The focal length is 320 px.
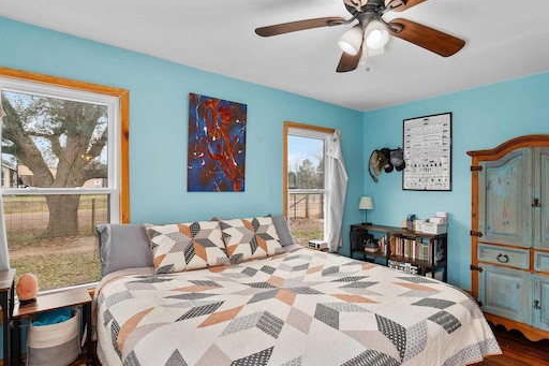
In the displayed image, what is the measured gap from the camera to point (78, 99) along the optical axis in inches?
104

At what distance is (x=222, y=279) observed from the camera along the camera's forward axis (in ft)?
7.44

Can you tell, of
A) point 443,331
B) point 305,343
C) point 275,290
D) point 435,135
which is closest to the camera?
point 305,343

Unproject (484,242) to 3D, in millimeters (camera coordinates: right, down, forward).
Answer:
(2078, 586, 3051)

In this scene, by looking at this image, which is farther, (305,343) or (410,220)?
(410,220)

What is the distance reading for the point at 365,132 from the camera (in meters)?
4.66

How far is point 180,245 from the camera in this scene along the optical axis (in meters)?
2.54

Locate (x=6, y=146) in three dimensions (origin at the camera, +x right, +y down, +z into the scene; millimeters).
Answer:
(-1924, -259, 2427)

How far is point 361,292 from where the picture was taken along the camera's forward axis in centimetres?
192

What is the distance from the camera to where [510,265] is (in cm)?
284

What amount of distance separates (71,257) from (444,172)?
12.7ft

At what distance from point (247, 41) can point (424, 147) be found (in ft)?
8.43

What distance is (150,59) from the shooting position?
114 inches

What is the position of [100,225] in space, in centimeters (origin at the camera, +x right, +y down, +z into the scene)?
(-136, 34, 259)

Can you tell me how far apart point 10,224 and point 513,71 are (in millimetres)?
4449

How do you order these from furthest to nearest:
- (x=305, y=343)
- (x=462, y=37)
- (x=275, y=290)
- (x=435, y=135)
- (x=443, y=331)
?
(x=435, y=135) → (x=462, y=37) → (x=275, y=290) → (x=443, y=331) → (x=305, y=343)

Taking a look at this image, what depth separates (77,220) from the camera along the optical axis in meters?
2.67

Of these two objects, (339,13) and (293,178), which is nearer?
(339,13)

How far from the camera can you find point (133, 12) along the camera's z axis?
86.0 inches

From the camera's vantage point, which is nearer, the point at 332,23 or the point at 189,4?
the point at 332,23

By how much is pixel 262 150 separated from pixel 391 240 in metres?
1.93

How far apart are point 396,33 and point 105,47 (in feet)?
7.36

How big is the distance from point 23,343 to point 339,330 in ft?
7.64
